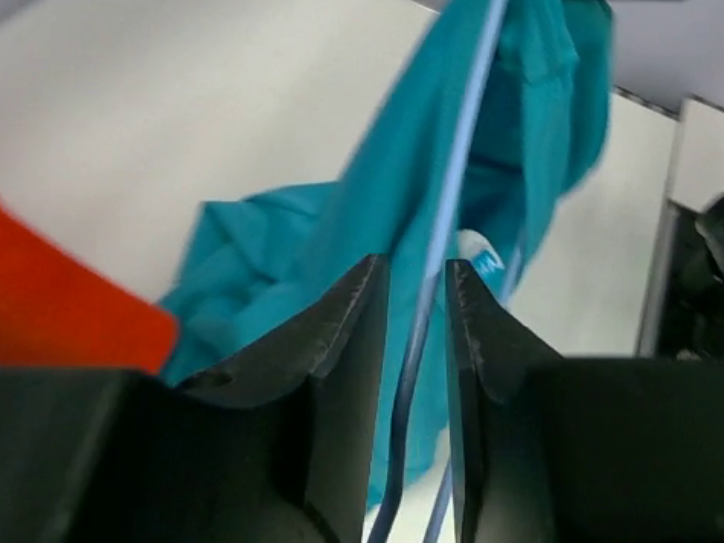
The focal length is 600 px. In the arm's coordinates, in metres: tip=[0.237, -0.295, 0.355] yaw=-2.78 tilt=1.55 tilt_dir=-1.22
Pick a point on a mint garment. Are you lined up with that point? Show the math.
Mint garment: at (265, 253)
Spot straight below the gripper: (325, 520)
Error right in the picture ≈ -0.072 m
Error up in the picture ≈ 0.191 m
Picture right, in the arm's axes = (cos(yaw), sin(yaw)) = (cos(-2.78), sin(-2.78)) = (-0.935, -0.354)
Picture up, in the arm's axes = (-sin(yaw), cos(yaw)) = (0.354, -0.935)
Move = error right × picture right + error up × picture up = -0.072 × (-0.935, -0.354) + 0.191 × (0.354, -0.935) = (0.135, -0.153) m
Target = tip + move = (0.237, -0.295) + (0.135, -0.153) = (0.372, -0.448) m
Distance to move = √(0.135² + (-0.153)²) = 0.204 m
Lined up (within 0.02 m)? 0.204 ≥ 0.02, so no
